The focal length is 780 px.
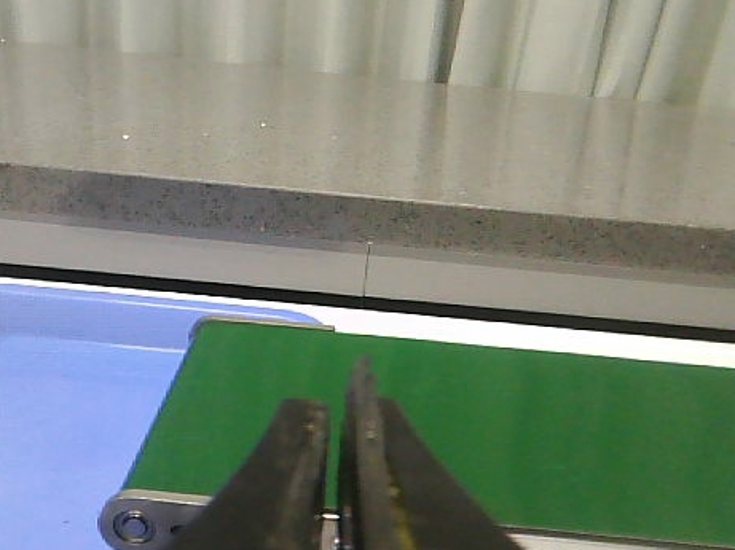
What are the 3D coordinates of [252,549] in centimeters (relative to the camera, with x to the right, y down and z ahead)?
(-1.1, 2.6, 7.4)

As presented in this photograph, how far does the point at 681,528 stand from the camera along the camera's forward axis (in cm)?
31.2

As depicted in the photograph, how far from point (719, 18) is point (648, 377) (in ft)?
2.860

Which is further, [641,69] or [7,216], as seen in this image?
[641,69]

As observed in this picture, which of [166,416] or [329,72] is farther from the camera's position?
[329,72]

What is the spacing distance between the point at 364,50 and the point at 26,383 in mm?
797

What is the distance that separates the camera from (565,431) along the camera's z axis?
14.52 inches

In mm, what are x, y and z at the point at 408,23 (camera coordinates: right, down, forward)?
(59, -358, 1113)

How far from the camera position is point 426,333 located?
0.598 meters

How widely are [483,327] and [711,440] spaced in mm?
254

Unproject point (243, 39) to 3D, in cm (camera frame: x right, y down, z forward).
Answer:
(-18.1, -34.3, 113.0)

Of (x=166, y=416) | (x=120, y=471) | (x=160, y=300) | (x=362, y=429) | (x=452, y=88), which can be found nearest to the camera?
(x=362, y=429)

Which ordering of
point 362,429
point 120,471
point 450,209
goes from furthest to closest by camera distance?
point 450,209 → point 120,471 → point 362,429

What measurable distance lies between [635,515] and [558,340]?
296 millimetres

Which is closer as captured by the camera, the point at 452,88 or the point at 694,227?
the point at 694,227

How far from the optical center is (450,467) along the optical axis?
1.101 feet

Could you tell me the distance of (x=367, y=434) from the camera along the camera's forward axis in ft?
0.332

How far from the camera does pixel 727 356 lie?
60.7 centimetres

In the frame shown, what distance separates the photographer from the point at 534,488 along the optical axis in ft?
1.075

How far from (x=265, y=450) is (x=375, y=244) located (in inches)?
20.34

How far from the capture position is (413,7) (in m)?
1.104

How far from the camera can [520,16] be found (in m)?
1.101

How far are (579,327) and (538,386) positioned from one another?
0.818 ft
